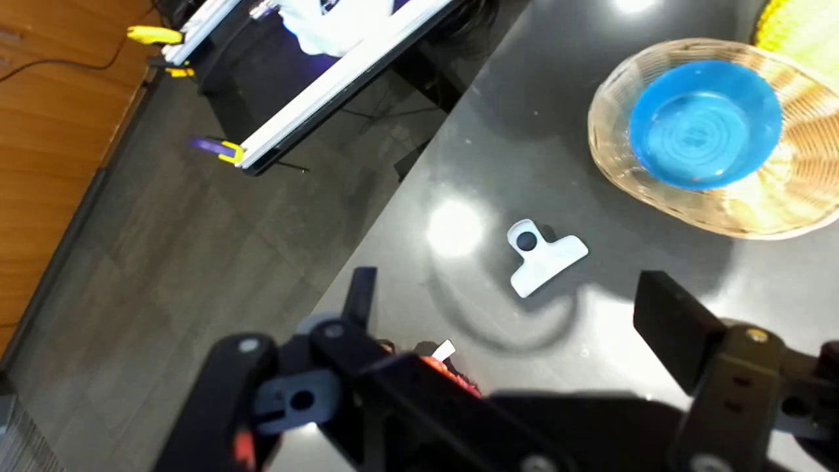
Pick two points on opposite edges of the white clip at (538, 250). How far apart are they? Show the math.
True size ≈ 7.3 cm
Edges: (517, 221), (556, 276)
Apparent size = √((556 − 517)² + (276 − 221)²) = 67 px
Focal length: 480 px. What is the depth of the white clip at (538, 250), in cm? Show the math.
Depth = focal length × true size / apparent size = 480 × 7.3 / 67 = 52.3 cm
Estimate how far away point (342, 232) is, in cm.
169.9
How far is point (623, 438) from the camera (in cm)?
8.5
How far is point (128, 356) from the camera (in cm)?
211.4
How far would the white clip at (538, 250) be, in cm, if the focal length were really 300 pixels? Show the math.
Depth = focal length × true size / apparent size = 300 × 7.3 / 67 = 32.7 cm
